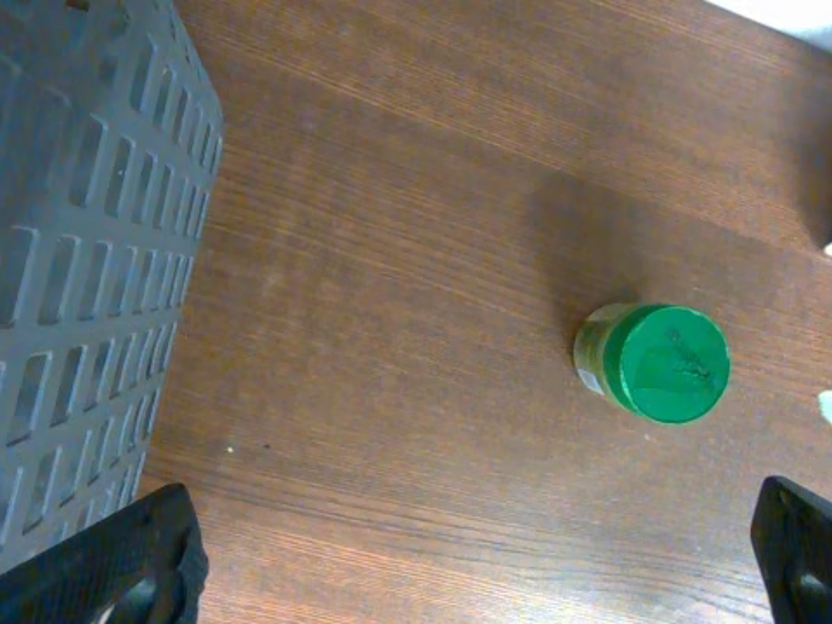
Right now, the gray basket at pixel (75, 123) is sixteen centimetres from the gripper tips.
